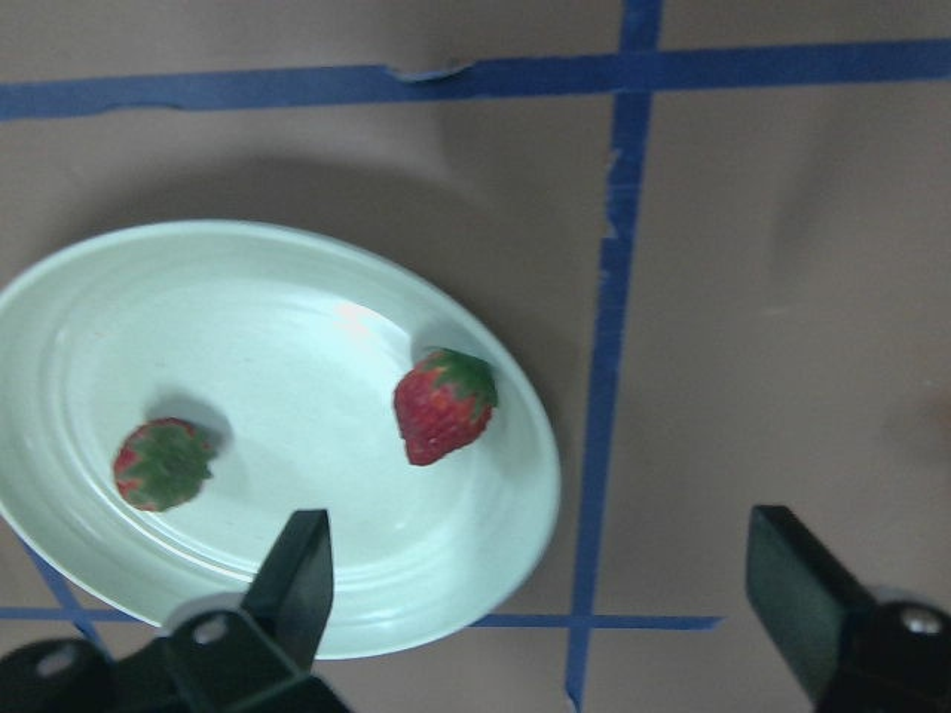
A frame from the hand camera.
> How far sideways must you move the gripper to be aligned with the plate near column 275, row 334? A rough figure will do.
0.08 m to the left
> How far ahead, along the approach direction, is the strawberry near column 443, row 401 from the gripper fingers? A rough figure will do.
approx. 0.05 m
> How far is the plate near column 275, row 334 beyond where the jaws currently end, along the gripper axis? A rough figure will do.
approx. 0.07 m
